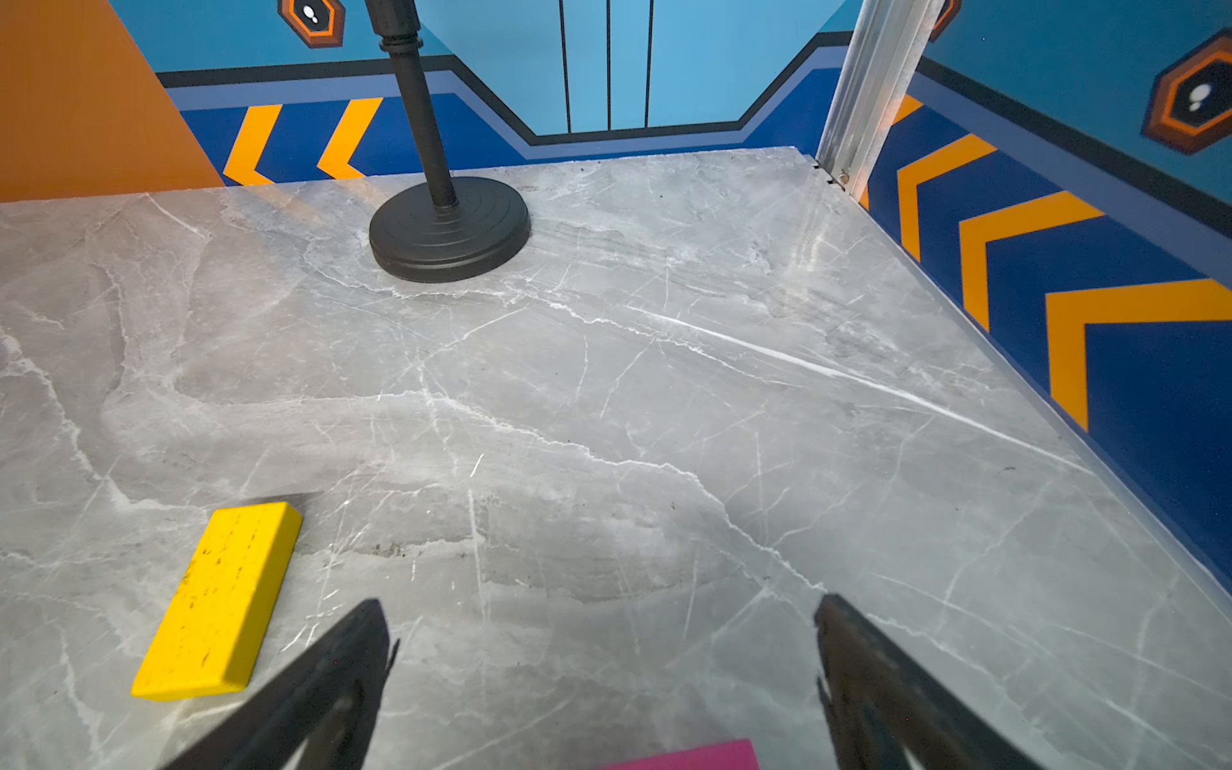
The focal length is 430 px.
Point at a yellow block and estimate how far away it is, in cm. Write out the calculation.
Pixel: (212, 632)
Edges: (180, 585), (266, 625)
Size in the image = √((266 − 180)² + (625 − 585)²) = 95 px
Actual size ≈ 3.5 cm
Depth = focal length × actual size ÷ size in the image = 430 × 3.5 ÷ 95 = 15.8 cm
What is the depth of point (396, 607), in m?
0.166
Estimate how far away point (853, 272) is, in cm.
29.2
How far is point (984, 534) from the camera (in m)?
0.179
